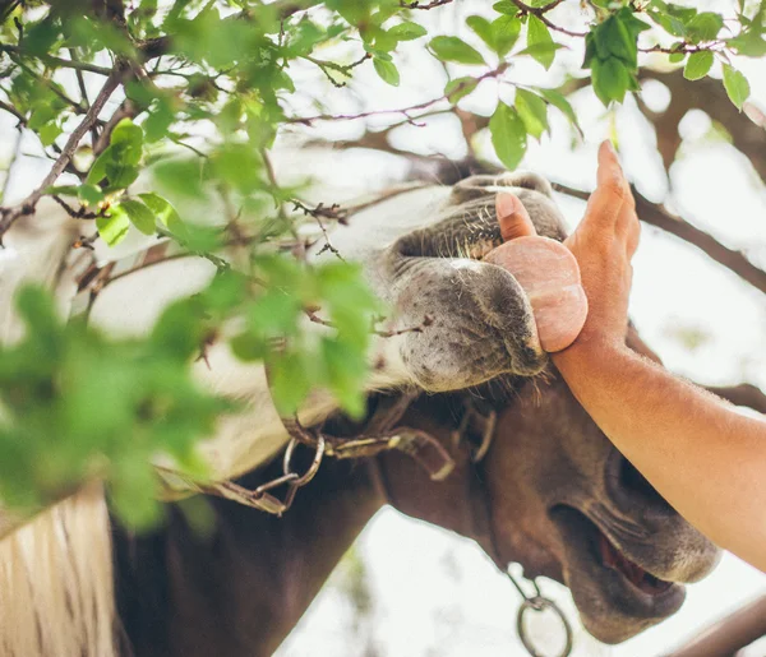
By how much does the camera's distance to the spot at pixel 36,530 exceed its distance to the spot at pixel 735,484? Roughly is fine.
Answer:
About 319 mm.
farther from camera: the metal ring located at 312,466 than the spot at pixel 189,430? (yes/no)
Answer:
Yes.
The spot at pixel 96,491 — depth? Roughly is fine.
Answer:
About 1213 mm.
